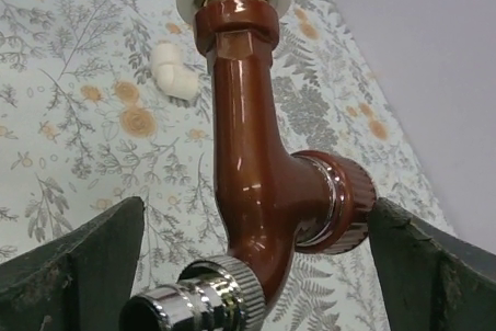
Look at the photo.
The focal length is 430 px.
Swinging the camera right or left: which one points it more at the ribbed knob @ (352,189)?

right

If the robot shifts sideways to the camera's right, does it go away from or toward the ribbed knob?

toward

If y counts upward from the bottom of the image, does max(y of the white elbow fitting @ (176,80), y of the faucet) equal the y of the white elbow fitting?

yes

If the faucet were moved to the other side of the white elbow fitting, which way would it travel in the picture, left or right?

left

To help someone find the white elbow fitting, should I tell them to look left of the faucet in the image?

yes

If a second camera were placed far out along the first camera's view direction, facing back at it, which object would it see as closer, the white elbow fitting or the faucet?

the white elbow fitting

